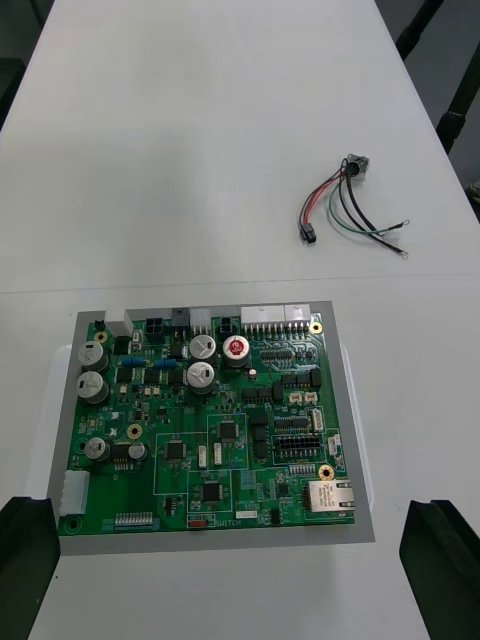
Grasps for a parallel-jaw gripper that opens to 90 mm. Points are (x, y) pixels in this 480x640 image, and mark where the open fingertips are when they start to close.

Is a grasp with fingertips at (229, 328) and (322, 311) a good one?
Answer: No

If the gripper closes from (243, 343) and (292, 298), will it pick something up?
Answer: No

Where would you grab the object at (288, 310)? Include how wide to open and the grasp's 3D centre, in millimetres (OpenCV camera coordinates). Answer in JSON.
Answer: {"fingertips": [[271, 283], [284, 358]], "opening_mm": 62, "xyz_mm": [31, -2, 287]}

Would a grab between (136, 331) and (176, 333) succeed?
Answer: No

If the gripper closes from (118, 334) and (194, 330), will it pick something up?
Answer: No

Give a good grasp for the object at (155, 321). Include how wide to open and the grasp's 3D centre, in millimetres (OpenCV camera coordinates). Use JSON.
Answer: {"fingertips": [[153, 297], [158, 369]], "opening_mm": 59, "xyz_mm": [-56, 8, 284]}

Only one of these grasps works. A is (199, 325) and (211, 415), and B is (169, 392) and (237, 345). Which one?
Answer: A

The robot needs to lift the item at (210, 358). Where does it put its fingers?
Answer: [[195, 320], [211, 421]]

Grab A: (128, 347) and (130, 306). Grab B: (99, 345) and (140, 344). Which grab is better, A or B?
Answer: A

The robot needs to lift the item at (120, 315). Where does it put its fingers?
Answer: [[93, 327], [151, 327]]

